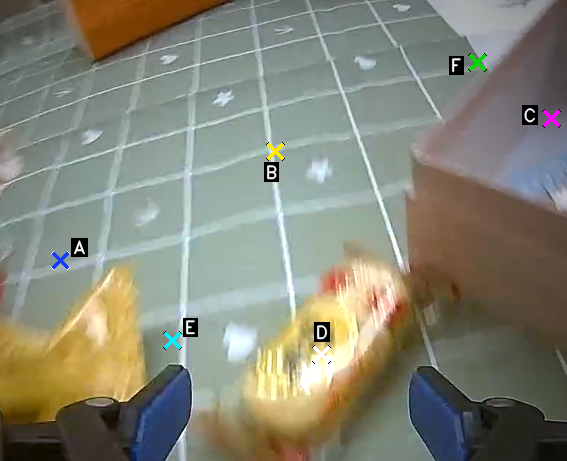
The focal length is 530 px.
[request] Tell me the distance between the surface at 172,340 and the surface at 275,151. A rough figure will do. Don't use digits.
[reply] one hundred thirty millimetres
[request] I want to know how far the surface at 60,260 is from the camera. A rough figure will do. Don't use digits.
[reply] two hundred eighty-four millimetres
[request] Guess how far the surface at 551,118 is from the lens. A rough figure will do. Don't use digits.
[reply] two hundred seventy-four millimetres
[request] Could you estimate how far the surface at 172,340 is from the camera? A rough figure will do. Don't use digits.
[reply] two hundred thirty-one millimetres
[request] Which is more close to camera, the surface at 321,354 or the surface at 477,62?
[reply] the surface at 321,354
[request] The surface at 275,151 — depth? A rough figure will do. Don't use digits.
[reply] three hundred nine millimetres
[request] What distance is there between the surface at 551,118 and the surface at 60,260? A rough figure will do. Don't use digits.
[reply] two hundred eighty-seven millimetres
